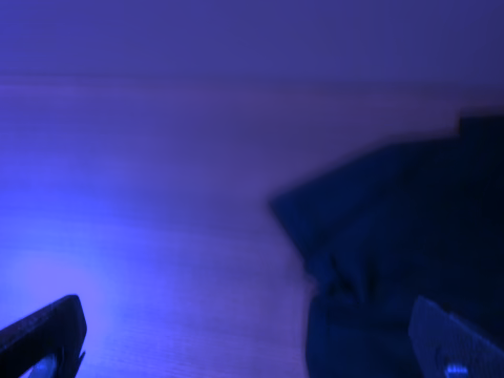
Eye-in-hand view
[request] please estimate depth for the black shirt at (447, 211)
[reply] 36.0cm.
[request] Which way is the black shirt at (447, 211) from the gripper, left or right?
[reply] Right.
